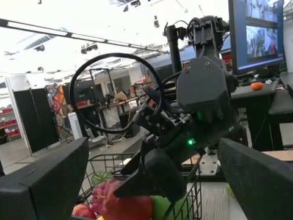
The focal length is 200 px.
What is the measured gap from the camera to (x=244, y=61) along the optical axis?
31.56 inches

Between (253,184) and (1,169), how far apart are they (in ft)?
12.43

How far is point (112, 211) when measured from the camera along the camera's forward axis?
313mm

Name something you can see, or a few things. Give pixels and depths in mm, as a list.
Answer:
- lit monitor (257, 31): 884 mm

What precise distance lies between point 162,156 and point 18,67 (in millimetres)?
5480

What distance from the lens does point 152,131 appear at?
28.9 cm

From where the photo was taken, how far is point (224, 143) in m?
0.10

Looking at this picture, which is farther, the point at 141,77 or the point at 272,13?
the point at 141,77

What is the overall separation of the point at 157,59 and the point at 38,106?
10.883 ft

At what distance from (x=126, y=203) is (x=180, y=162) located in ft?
0.37

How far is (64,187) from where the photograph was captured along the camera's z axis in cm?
7.7

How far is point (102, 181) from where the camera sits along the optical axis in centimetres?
45.8

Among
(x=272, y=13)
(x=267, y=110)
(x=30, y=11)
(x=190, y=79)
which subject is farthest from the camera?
(x=30, y=11)

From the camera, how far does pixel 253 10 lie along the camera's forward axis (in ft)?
2.78

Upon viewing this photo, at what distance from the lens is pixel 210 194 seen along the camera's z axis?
0.44m

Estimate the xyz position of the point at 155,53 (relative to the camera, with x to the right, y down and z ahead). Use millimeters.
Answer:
(239, -1582, 5521)

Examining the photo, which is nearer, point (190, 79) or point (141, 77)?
point (190, 79)

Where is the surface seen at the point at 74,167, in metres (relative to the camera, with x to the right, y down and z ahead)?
(-0.032, 0.025, 0.085)
